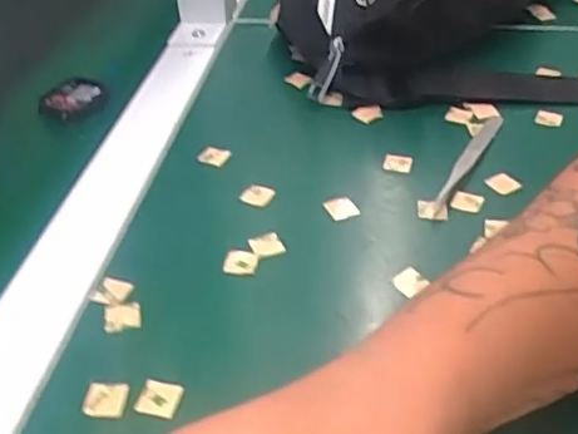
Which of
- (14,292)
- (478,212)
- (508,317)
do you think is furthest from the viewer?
(14,292)

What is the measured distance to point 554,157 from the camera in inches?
16.71

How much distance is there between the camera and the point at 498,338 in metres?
0.205

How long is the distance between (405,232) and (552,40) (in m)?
0.289

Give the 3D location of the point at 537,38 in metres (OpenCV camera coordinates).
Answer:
(0.201, -0.145, 0.563)

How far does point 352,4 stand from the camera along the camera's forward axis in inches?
19.05

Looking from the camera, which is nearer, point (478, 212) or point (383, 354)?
point (383, 354)

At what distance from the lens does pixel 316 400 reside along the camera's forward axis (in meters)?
0.182

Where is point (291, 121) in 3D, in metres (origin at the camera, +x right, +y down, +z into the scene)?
(0.002, -0.067, 0.492)

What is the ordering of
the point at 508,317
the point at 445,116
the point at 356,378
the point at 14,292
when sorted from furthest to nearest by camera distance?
the point at 14,292, the point at 445,116, the point at 508,317, the point at 356,378

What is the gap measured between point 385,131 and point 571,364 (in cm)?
25.1

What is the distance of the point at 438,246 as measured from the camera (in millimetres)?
361

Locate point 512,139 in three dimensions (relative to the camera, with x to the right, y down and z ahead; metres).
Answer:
(0.140, -0.048, 0.435)

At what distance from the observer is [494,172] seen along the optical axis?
0.403 metres

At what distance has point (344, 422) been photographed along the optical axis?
17.5 cm

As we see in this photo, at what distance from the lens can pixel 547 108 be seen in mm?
458

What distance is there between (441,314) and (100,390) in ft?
0.503

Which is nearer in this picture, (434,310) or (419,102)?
(434,310)

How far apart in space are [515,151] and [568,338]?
0.218 metres

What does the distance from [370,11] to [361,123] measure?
8.3 cm

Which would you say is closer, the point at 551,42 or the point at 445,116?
the point at 445,116

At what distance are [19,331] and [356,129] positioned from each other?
38.3cm

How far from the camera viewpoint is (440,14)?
0.471 meters
